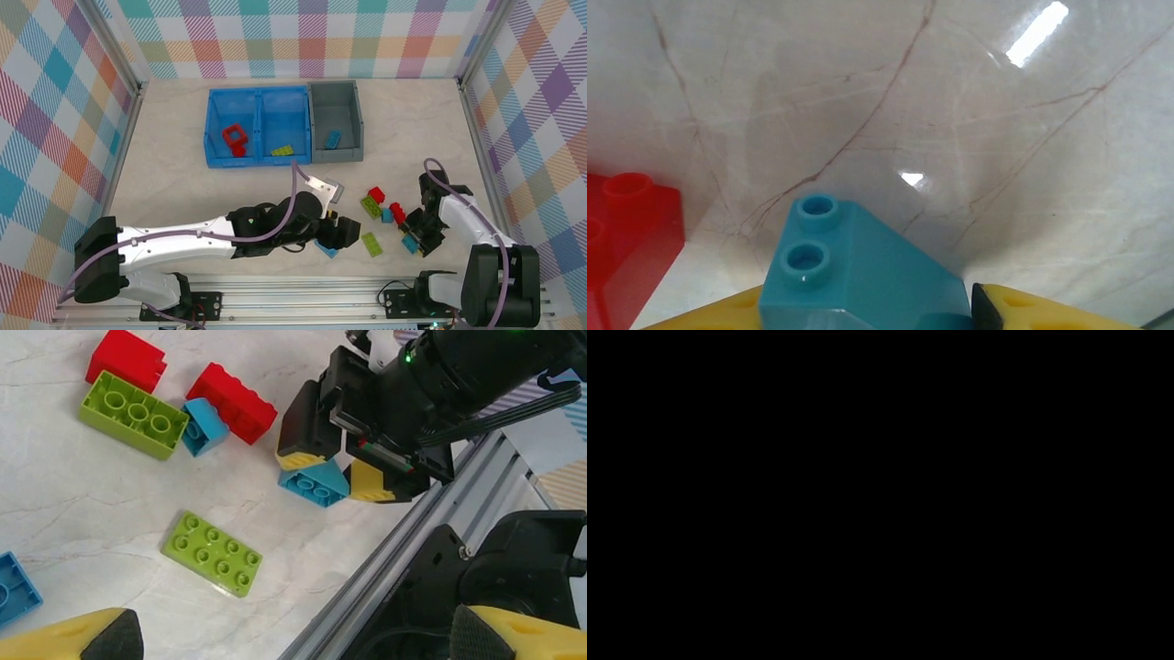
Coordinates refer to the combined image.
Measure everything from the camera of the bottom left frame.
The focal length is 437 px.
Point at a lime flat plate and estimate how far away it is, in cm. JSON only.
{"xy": [210, 553], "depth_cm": 28.7}
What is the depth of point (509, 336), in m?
0.204
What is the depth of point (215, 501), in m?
0.314
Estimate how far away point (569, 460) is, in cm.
54.1
